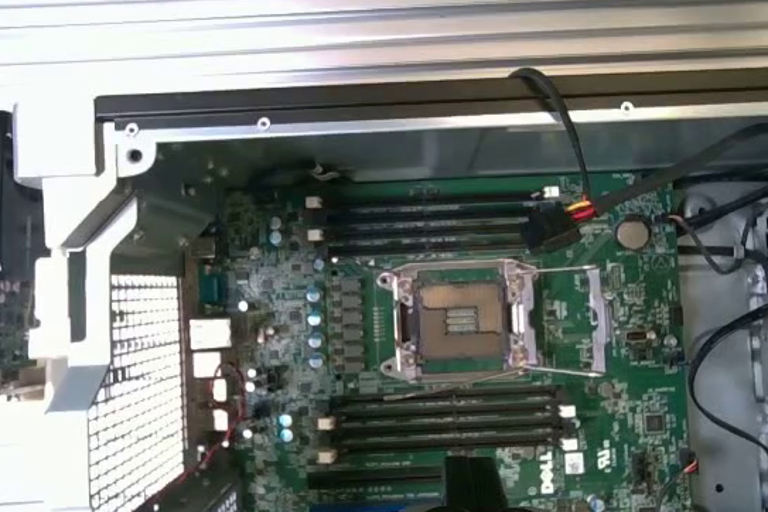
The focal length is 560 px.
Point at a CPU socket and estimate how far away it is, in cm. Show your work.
Location: (461, 310)
Opposite edges: (393, 323), (529, 319)
Size in pixels = √((529 − 393)² + (323 − 319)²) = 136 px
Real size ≈ 8.6 cm
Depth = focal length × real size / size in pixels = 560 × 8.6 / 136 = 35.4 cm
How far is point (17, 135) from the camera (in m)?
0.211
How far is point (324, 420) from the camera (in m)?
0.338
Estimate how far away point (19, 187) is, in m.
0.316
